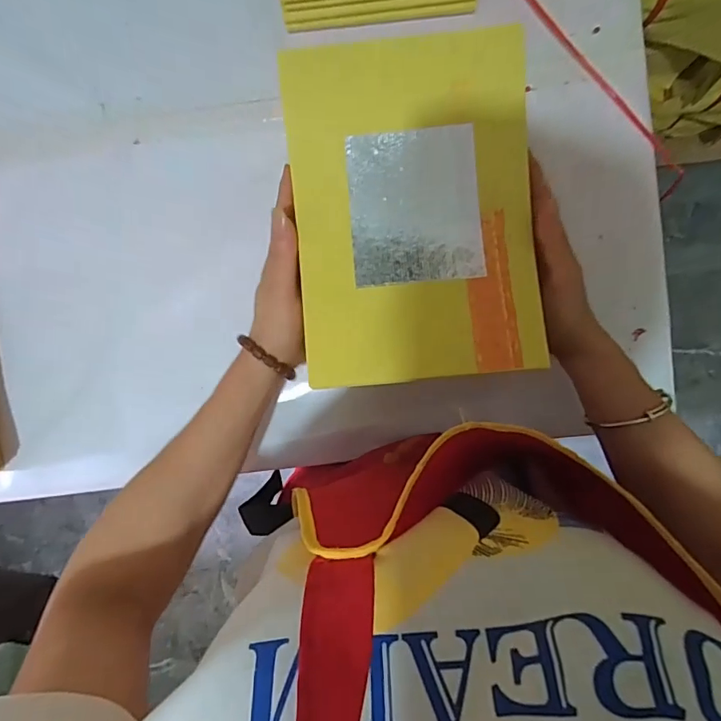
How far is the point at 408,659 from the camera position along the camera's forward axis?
0.16m

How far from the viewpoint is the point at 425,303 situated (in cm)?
32.4

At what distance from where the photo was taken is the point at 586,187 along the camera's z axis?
1.381 ft

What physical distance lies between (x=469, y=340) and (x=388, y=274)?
0.07m

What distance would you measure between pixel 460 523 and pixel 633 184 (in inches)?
13.81

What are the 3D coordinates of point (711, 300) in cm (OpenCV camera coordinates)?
(98.9, -17.0, 135.3)

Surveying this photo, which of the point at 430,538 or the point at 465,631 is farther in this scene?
the point at 430,538

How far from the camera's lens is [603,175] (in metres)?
0.41

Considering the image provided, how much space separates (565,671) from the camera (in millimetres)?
147

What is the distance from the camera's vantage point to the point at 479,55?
0.31 m

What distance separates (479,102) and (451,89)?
0.02 meters

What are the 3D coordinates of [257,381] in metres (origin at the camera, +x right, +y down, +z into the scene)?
(-0.076, 0.016, 0.354)

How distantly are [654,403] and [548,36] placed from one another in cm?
31.5

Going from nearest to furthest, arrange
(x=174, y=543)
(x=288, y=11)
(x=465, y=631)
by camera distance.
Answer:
1. (x=465, y=631)
2. (x=174, y=543)
3. (x=288, y=11)

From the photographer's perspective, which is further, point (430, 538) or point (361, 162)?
point (361, 162)

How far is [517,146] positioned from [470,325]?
0.13 meters

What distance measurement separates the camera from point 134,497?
0.32 metres

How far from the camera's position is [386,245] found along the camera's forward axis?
332mm

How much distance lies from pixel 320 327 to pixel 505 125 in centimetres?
18.4

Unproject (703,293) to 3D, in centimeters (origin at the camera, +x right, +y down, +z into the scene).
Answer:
(97.3, -18.9, 136.3)

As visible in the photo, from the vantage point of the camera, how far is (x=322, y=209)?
0.33m

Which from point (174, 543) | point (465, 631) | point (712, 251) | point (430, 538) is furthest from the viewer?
point (712, 251)
